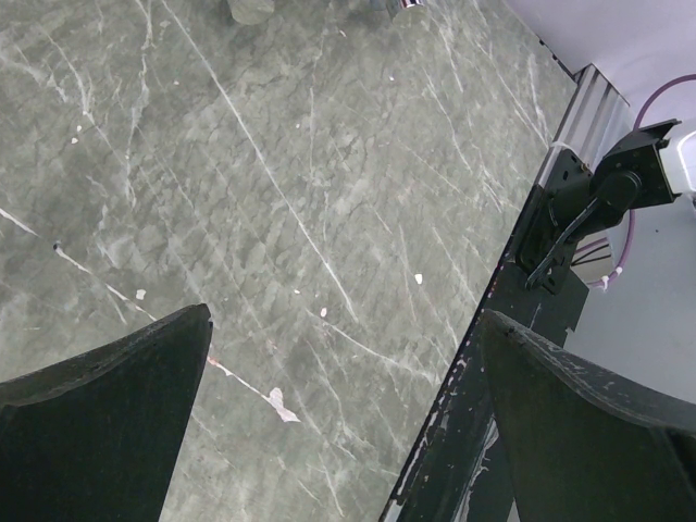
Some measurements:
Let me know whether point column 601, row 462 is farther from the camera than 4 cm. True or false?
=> True
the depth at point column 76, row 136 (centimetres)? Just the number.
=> 34.7
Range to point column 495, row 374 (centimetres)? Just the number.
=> 13.1
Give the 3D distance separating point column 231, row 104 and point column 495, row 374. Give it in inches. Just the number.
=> 13.9
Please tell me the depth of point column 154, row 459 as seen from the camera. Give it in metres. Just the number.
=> 0.113
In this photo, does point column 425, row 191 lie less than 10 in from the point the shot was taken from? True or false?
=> False
